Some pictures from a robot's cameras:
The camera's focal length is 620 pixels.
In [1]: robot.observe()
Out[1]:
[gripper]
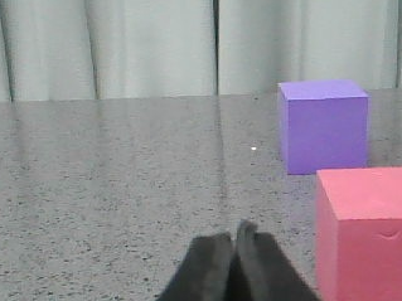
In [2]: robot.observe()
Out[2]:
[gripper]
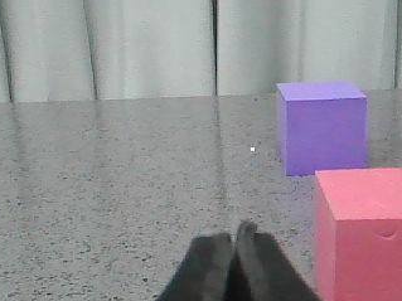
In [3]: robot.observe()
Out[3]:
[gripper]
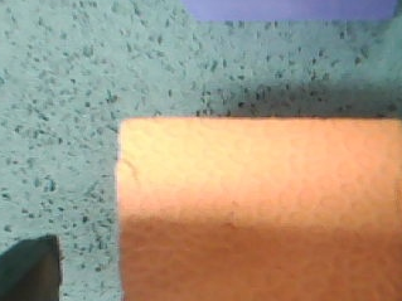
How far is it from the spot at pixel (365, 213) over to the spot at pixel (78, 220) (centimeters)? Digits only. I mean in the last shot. 10.6
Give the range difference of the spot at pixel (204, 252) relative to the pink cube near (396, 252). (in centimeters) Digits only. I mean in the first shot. -15.0
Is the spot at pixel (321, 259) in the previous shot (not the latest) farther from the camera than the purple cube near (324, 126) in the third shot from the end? nope
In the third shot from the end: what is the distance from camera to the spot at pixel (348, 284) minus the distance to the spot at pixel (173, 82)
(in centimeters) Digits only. -45.7
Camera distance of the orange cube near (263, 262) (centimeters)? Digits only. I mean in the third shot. 12.3
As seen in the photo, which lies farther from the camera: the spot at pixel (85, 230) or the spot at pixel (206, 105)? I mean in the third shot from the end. spot at pixel (206, 105)
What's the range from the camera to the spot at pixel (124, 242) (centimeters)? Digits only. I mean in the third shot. 13.1
